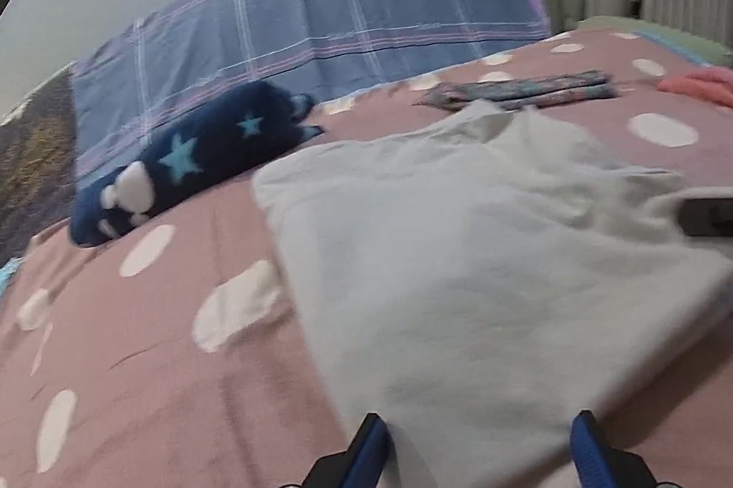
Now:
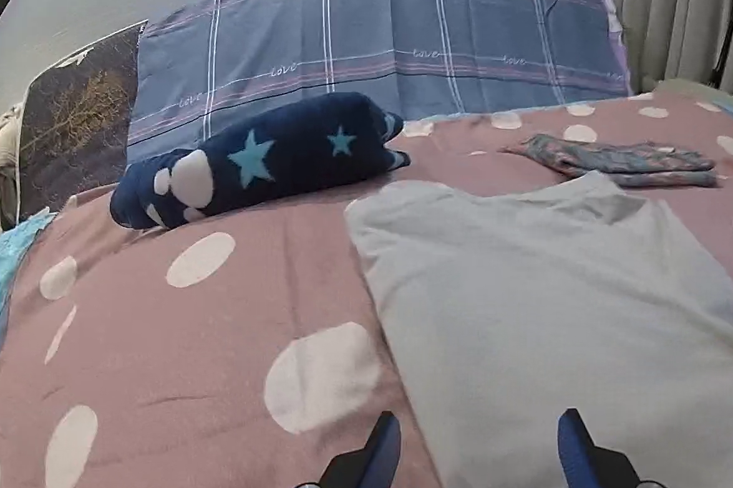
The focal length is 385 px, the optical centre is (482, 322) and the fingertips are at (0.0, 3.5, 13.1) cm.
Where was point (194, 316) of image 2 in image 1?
[145, 293]
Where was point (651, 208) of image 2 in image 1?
[523, 119]
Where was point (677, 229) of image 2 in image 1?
[554, 133]
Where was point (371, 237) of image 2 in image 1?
[268, 191]
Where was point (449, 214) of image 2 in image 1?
[337, 160]
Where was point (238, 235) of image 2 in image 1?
[176, 223]
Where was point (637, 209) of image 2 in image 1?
[509, 122]
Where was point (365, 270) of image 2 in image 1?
[266, 218]
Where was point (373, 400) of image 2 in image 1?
[271, 312]
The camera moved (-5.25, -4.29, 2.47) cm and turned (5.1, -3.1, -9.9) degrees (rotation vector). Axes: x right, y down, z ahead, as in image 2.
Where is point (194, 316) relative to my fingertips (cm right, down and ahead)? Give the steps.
Same point in image 1: (145, 293)
Lens distortion: too large to triangulate
Estimated depth ≈ 19.7 cm
Right of the camera ≈ -18.6 cm
Down from the camera ≈ -0.4 cm
Offset = (right, down, depth) − fingertips = (-18.6, -0.4, 19.7) − (0.0, 3.5, 13.1) = (-18.6, -3.9, 6.6) cm
Would closing now pinch that exact spot? no
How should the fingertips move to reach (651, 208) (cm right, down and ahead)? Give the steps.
Same point in image 1: (523, 119)
Lens distortion: too large to triangulate
Estimated depth ≈ 26.5 cm
Right of the camera ≈ 12.9 cm
Down from the camera ≈ -8.7 cm
Offset = (right, down, depth) − fingertips = (12.9, -8.7, 26.5) − (0.0, 3.5, 13.1) = (12.9, -12.2, 13.4) cm
Would closing now pinch that exact spot? no
